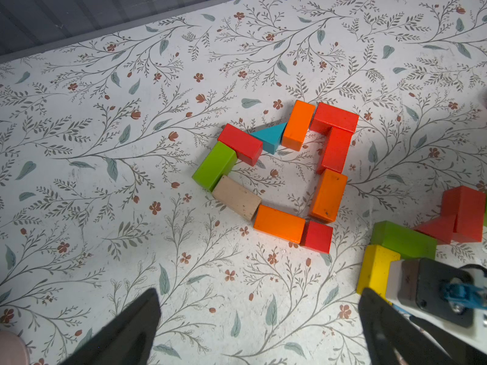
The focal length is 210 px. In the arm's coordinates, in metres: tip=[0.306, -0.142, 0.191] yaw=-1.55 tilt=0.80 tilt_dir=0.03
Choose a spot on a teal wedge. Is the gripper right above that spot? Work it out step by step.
Teal wedge: at (269, 139)
Spot straight below the gripper: (259, 272)
Gap right in the image: about 0.014 m
Gap up in the image: about 0.162 m
Image right, in the arm's axes = (cos(yaw), sin(yaw)) = (cos(-1.55), sin(-1.55)) = (0.021, -1.000)
Image up, in the arm's axes = (-sin(yaw), cos(yaw)) = (1.000, 0.021)
Move = gap right * image right + gap up * image up = 0.014 * (0.021, -1.000) + 0.162 * (1.000, 0.021) = (0.162, -0.011) m
New position = tip + move = (0.306, -0.142) + (0.162, -0.011) = (0.468, -0.153) m
Distance to move = sqrt(0.162^2 + (-0.011)^2) = 0.162 m
Lined up (within 0.02 m)? 0.162 >= 0.02, so no
